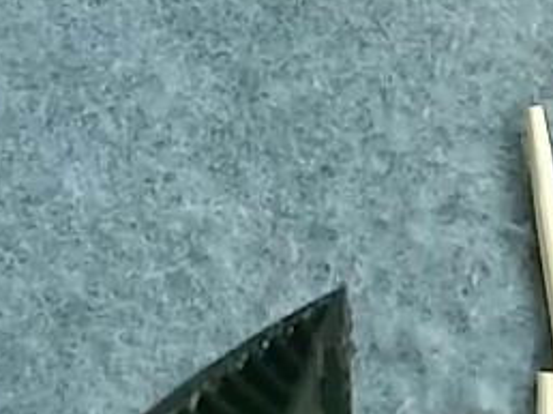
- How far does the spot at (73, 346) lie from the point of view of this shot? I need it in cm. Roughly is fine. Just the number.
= 19
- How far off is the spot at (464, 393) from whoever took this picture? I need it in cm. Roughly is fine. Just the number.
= 19
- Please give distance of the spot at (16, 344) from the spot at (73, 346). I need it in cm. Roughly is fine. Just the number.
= 1
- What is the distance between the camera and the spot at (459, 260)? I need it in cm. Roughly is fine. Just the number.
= 19
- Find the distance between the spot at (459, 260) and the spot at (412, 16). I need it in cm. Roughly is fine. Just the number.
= 5
